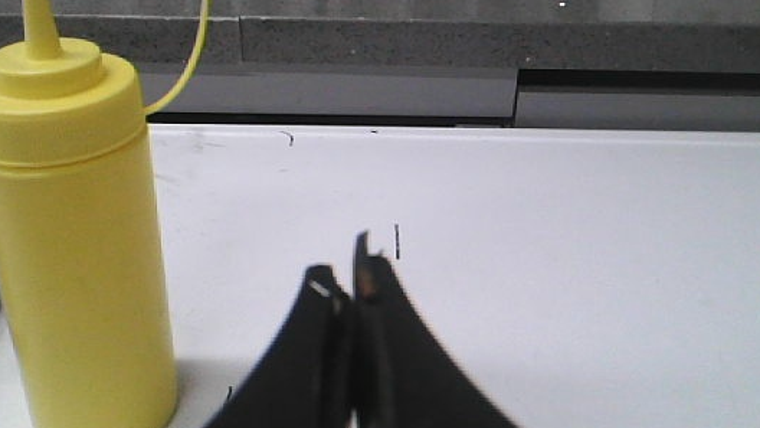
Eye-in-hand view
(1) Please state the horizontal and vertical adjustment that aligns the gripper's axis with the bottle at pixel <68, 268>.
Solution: left 101 mm, then down 69 mm
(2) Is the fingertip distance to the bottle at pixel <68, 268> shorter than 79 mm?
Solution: no
